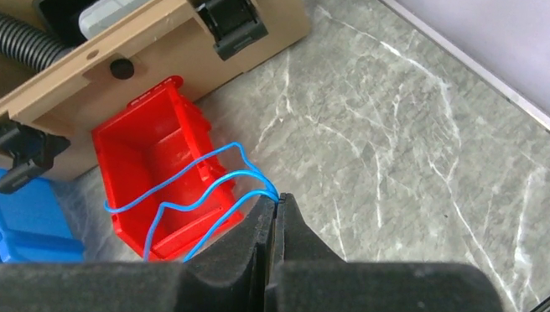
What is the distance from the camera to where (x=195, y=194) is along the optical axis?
46.1 centimetres

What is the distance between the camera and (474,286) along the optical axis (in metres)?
0.031

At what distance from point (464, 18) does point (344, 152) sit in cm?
20.6

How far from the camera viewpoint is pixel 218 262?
0.079 metres

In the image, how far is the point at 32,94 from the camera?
0.358 meters

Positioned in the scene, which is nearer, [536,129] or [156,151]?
[536,129]

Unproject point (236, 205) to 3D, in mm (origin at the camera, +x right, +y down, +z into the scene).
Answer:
(-39, 51, 378)

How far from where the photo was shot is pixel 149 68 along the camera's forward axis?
41.0 centimetres

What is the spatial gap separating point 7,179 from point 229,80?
0.274m

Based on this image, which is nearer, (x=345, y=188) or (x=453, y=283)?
(x=453, y=283)

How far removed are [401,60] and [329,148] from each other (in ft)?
0.454

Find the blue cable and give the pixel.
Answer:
(216, 182)

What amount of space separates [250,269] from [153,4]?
0.330 meters

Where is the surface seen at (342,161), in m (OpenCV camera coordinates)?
(0.078, 0.006, 0.414)

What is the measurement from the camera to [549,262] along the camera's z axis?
0.318m

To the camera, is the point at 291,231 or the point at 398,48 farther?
the point at 398,48

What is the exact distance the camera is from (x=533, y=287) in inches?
12.43

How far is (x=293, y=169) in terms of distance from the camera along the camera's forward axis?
1.413ft
